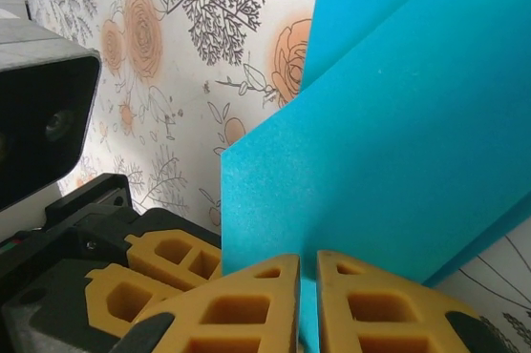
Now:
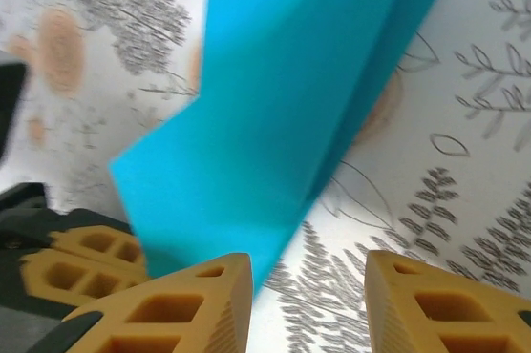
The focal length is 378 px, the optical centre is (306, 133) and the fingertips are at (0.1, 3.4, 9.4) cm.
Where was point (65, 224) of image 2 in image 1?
[142, 227]
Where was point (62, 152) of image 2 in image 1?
[148, 140]
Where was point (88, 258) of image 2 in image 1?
[158, 274]
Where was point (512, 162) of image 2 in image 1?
out of view
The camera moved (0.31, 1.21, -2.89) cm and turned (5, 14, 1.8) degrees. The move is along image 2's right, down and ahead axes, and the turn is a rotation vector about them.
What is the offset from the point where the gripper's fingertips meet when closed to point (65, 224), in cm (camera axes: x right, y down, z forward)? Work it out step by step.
Same point in image 1: (142, 227)
Lens distortion: small
Corrected for the turn = (142, 227) rotated by (-5, -14, -1.8) degrees = (13, 289)
Parallax in y = 289 - 224 = 65 px
Pixels from centre = 289 - 133 = 156 px
Depth = (focal length * move down - pixels from centre * move ahead) / parallax = (378 * 1.21 - 156 * (-2.89)) / 65 = (457.38 - (-450.84)) / 65 = 908.22 / 65 = 14.0 cm
Right of the camera: about -9.1 cm
Down from the camera: about 3.4 cm
Offset = (right, down, depth) - fingertips = (-9.1, 3.4, 14.0) - (0.1, 3.4, 9.4) = (-9.2, 0.0, 4.6) cm
Would closing now pinch that exact spot? no
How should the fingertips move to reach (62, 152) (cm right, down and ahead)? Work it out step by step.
Same point in image 1: (148, 140)
Lens distortion: small
Corrected for the turn = (148, 140) rotated by (-5, -14, -1.8) degrees = (24, 184)
Parallax in x = 24 - 62 = -38 px
Pixels from centre = 24 - 306 = -282 px
Depth = (focal length * move right - pixels from centre * move ahead) / parallax = (378 * 0.31 - (-282) * (-2.89)) / (-38) = (117.18 - 814.98) / (-38) = -697.8 / (-38) = 18.4 cm
Right of the camera = (x - centre x) * depth / focal length = (62 - 306) * 18.4 / 378 = -11.9 cm
Down from the camera = (y - centre y) * depth / focal length = (152 - 133) * 18.4 / 378 = 0.9 cm
Offset = (right, down, depth) - fingertips = (-11.9, 0.9, 18.4) - (0.1, 3.4, 9.4) = (-12.0, -2.5, 9.0) cm
Would closing now pinch that exact spot? no
